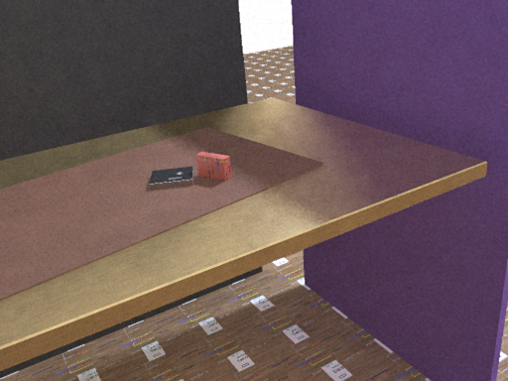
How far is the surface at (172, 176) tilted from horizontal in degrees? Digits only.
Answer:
1
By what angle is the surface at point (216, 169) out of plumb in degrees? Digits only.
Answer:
0
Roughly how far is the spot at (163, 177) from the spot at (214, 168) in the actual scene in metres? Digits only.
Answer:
0.09
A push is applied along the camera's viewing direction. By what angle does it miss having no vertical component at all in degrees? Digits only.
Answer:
24
